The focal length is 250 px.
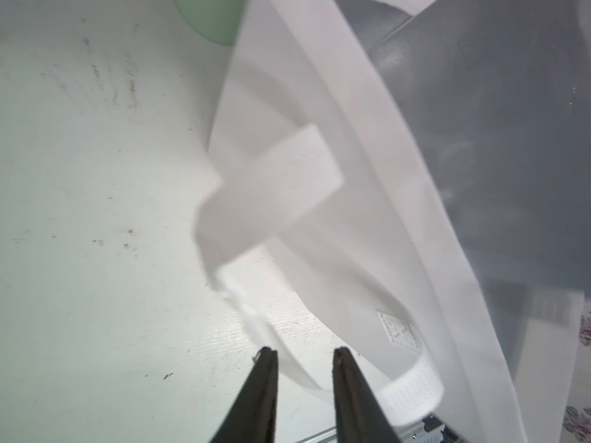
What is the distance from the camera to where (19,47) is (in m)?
0.229

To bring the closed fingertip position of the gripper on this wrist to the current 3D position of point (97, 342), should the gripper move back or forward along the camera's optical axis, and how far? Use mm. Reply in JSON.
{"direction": "forward", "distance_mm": 177}

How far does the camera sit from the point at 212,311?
316mm

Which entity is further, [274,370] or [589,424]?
[589,424]

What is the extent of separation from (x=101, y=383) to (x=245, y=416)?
31.0 cm

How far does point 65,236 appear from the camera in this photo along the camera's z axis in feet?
0.835

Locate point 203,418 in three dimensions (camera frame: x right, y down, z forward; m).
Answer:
(-0.115, 0.234, 0.323)

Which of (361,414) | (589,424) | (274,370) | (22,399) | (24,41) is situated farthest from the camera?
(589,424)

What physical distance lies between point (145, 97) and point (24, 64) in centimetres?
9.1

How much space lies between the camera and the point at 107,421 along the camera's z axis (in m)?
0.283

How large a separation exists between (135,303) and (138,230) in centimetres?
7.5

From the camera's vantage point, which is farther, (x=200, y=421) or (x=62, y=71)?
(x=200, y=421)

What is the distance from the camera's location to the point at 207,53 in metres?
0.287

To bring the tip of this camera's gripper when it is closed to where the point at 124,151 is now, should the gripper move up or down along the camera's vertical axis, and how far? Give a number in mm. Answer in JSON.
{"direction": "up", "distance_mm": 118}

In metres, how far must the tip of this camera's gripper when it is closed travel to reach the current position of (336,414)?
0.021

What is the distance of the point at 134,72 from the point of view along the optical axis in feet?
0.862

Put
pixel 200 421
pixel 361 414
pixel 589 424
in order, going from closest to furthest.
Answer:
pixel 361 414
pixel 200 421
pixel 589 424

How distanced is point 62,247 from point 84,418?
0.564ft

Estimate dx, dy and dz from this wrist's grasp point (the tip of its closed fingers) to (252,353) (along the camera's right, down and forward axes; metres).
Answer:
(-0.062, 0.117, 0.246)

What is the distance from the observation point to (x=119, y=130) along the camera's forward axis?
0.262 m

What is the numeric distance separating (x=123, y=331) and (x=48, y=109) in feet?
0.714

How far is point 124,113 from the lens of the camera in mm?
263

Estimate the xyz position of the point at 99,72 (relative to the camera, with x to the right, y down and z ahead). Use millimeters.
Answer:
(-191, -137, 252)

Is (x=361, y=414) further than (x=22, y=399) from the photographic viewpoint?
No

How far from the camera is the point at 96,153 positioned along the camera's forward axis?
25.7cm

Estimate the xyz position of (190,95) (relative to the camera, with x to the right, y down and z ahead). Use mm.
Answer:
(-118, -133, 285)

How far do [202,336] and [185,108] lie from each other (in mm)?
254
